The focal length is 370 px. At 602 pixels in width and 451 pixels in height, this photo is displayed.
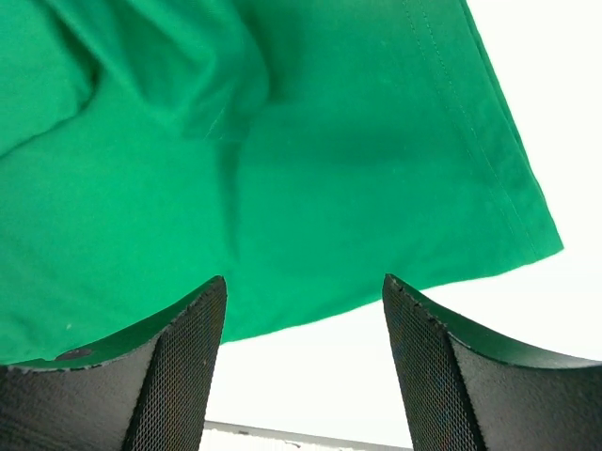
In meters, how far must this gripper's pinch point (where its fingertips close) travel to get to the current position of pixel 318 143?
0.078

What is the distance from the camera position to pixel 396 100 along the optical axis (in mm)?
175

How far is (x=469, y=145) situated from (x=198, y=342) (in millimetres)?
150

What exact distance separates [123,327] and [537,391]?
12.84 inches

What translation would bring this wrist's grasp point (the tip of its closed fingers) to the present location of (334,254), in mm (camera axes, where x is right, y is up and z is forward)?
(17, 4, 79)

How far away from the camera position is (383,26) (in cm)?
16.0

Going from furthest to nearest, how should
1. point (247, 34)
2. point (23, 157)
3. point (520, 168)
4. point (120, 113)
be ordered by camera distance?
point (23, 157) → point (120, 113) → point (520, 168) → point (247, 34)

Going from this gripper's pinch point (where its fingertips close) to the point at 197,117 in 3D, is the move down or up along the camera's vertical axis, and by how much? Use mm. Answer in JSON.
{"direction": "up", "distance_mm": 64}

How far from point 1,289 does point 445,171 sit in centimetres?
37.2

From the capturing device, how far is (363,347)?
26.7 cm

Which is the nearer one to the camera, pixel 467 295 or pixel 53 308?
pixel 467 295

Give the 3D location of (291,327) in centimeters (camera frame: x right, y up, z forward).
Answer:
(-1.3, -7.1, 27.2)

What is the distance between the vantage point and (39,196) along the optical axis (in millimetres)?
254

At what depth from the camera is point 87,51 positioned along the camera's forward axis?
0.604ft

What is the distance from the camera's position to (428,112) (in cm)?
17.5

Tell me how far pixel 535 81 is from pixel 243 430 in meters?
0.366

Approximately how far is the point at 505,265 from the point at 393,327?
0.108 metres

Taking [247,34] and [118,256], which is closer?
[247,34]

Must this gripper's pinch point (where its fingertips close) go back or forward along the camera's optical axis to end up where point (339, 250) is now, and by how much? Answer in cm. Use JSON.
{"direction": "forward", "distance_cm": 7.7}

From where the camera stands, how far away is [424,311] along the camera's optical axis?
0.105 metres

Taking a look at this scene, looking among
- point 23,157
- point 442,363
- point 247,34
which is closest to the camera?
point 442,363

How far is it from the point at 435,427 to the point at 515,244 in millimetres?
140

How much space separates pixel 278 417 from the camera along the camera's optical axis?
335mm

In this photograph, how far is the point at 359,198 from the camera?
20.6cm

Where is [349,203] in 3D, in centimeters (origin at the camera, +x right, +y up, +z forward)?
(2.3, 1.6, 20.8)

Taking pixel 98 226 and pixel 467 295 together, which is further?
pixel 98 226

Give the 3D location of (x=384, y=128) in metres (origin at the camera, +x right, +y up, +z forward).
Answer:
(0.037, 0.051, 0.183)
